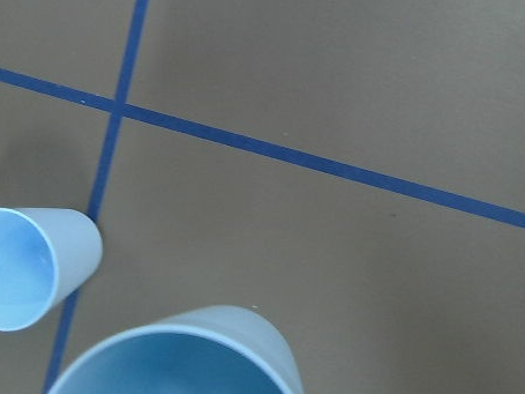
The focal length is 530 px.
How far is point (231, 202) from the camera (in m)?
0.393
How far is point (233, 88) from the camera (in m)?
0.391
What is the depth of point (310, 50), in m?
0.381
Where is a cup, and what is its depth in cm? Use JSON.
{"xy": [16, 260], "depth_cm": 38.9}
